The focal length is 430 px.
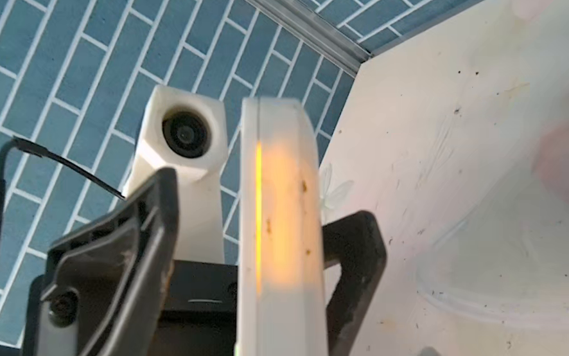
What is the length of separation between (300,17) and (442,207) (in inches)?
17.06

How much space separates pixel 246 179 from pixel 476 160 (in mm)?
352

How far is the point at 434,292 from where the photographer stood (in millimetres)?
355

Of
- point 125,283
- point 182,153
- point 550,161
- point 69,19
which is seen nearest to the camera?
point 125,283

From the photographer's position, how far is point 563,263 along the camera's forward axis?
273 mm

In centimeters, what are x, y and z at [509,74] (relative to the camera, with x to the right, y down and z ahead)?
(20.0, -8.2, 40.5)

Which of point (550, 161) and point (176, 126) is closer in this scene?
point (176, 126)

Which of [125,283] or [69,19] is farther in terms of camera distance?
[69,19]

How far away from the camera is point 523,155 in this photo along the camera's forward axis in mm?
344

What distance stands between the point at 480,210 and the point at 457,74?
0.17m

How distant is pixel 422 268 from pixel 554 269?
118 millimetres

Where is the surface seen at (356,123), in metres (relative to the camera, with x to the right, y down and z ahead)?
(0.103, -0.066, 0.636)

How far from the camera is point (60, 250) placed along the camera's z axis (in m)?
0.12

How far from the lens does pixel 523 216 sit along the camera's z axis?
0.32 metres

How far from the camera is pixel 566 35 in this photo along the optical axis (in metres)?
0.37

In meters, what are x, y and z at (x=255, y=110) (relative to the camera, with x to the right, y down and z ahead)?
(-0.006, -0.012, 0.090)

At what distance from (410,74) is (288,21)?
24.6 cm

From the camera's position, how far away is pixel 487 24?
467 mm

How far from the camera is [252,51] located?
71.8 centimetres

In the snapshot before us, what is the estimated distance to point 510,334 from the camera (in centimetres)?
27.8

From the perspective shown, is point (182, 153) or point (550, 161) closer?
point (182, 153)

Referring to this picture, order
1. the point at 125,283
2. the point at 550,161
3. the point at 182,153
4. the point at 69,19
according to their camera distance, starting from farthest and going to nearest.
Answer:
the point at 69,19 > the point at 550,161 > the point at 182,153 > the point at 125,283

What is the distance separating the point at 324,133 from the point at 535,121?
16.58 inches
